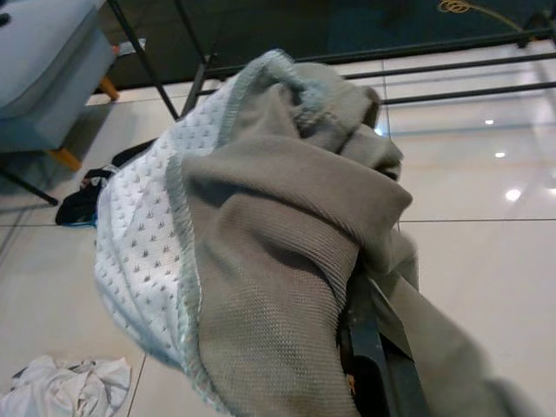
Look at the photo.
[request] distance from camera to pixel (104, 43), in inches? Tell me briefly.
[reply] From the viewpoint of this photo, pixel (104, 43) is 45.6 in away.
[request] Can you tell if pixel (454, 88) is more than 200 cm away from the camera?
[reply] No.
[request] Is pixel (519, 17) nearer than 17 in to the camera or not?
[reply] No.
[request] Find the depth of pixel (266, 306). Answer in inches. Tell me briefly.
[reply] Pixel (266, 306) lies at roughly 2.9 in from the camera.
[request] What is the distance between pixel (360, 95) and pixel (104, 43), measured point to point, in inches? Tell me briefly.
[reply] As the crow flies, pixel (360, 95) to pixel (104, 43) is 51.3 in.
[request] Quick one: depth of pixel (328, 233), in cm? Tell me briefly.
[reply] Along the camera's viewing axis, pixel (328, 233) is 8.0 cm out.
